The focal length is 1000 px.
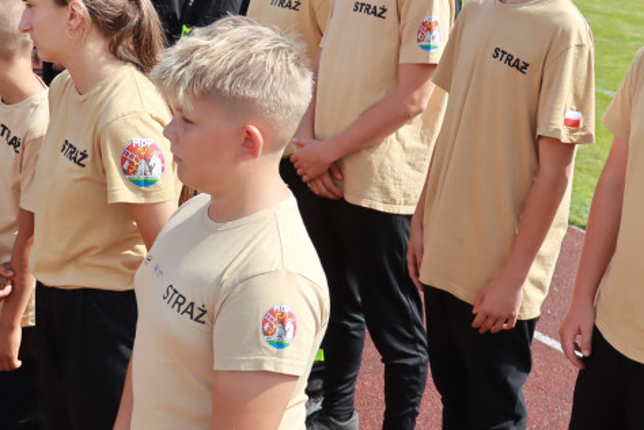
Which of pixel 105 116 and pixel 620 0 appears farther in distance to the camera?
pixel 620 0

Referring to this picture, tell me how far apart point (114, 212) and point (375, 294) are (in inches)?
64.4

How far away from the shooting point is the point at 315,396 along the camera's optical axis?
505 cm

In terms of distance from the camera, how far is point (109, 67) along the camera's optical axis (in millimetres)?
3012

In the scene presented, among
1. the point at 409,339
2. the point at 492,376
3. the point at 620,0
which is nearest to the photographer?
the point at 492,376

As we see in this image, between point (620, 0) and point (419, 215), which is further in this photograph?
point (620, 0)

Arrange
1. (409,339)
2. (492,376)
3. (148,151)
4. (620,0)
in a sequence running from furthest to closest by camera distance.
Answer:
(620,0) → (409,339) → (492,376) → (148,151)

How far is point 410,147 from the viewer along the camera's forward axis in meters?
4.30

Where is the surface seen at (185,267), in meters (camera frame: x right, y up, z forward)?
(-0.29, -0.11, 2.14)

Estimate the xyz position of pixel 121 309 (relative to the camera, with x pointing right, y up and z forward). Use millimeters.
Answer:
(-615, -290, 3025)

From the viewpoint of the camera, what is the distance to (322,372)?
5135 mm

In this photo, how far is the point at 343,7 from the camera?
4.29m

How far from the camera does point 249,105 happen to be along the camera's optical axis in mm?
2099

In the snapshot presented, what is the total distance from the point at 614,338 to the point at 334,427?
201cm

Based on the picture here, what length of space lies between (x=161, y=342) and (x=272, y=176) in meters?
0.44

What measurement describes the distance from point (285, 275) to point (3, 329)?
1825mm

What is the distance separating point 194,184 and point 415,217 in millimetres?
1961

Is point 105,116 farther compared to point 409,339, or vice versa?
point 409,339

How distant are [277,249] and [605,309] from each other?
146 cm

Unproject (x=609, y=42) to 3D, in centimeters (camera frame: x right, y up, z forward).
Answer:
(471, 285, 1742)

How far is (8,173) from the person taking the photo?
3547mm

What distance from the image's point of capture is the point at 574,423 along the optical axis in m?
3.30

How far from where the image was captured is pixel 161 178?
292 cm
